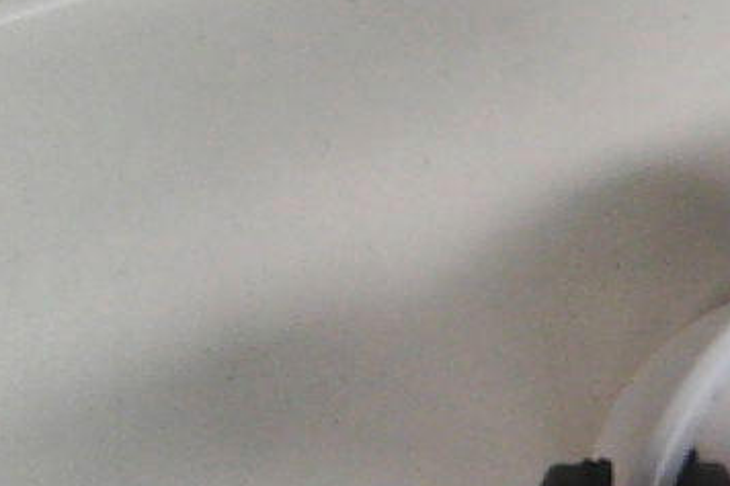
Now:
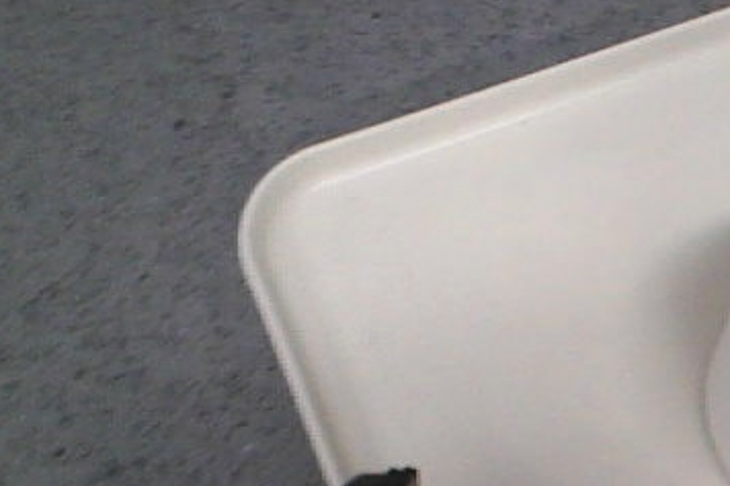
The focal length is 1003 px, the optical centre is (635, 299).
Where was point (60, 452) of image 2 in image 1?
out of view
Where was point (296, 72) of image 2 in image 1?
out of view
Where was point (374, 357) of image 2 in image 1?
out of view
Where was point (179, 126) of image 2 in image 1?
out of view
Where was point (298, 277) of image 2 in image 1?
out of view
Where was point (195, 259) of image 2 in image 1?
out of view
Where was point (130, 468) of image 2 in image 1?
out of view
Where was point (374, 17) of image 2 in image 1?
out of view
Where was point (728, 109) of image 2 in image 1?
out of view
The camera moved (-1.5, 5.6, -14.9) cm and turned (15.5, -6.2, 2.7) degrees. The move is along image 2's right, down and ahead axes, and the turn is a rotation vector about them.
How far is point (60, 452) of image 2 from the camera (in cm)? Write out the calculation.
In image 1: out of view, so can't triangulate
Depth ≈ 30.4 cm
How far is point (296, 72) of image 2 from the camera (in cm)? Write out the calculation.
In image 1: out of view, so can't triangulate
Depth ≈ 36.0 cm
